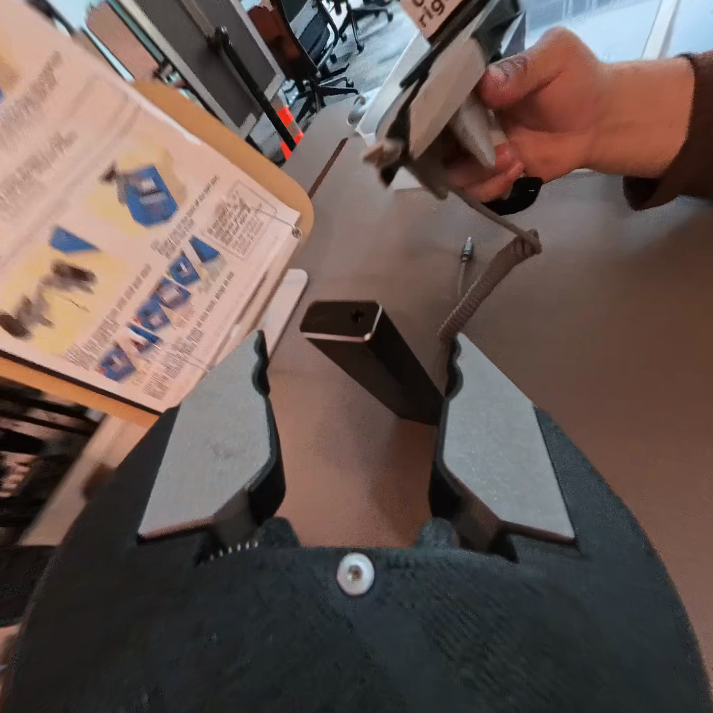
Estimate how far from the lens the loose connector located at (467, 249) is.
~13.8 inches
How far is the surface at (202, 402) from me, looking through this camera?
~3.6 inches
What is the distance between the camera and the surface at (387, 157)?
~5.7 inches
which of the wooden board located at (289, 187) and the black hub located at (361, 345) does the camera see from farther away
The wooden board
